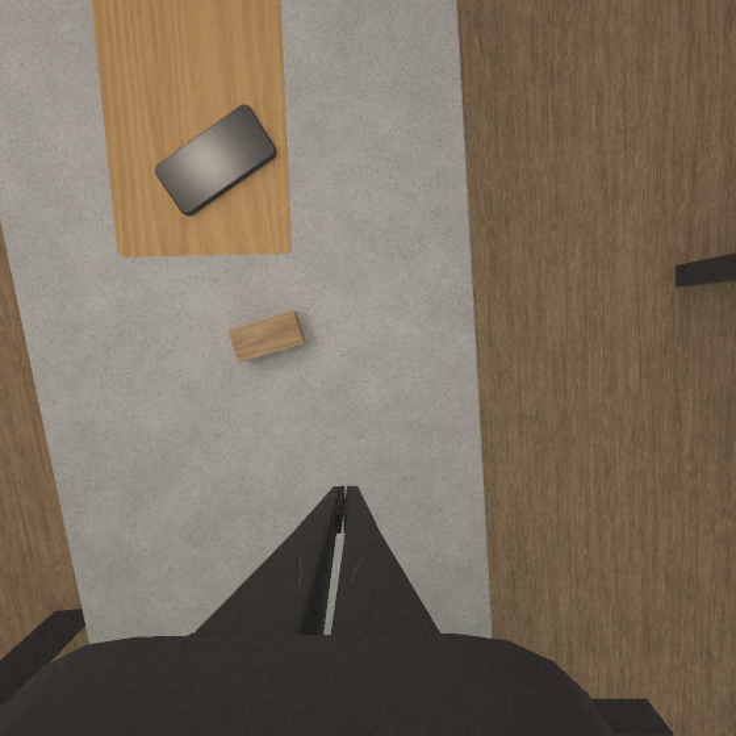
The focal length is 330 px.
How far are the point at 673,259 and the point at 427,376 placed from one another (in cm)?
137.0

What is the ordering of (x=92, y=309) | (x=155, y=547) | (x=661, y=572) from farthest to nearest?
(x=661, y=572)
(x=155, y=547)
(x=92, y=309)

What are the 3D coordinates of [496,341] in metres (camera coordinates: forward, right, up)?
(1.240, 0.487, 0.102)

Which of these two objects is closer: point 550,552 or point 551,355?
point 551,355

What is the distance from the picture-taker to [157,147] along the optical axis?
40.5 cm

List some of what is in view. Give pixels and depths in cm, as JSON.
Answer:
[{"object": "phone", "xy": [216, 161], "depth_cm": 39.9}, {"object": "block", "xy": [267, 335], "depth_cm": 41.1}]

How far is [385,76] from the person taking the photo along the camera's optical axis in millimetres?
398

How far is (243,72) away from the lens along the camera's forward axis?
0.396m

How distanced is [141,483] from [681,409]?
1.746 m

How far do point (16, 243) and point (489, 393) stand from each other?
1276 millimetres

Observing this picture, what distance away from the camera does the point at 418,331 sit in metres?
0.433

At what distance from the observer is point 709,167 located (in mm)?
1175

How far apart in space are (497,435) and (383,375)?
1007mm

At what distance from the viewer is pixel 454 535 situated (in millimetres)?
466

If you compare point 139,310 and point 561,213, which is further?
point 561,213

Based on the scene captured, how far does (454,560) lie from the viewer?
47.0 centimetres

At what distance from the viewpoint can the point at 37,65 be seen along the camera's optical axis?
394mm

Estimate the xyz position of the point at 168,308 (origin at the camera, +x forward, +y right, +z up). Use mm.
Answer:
(427, -261, 78)
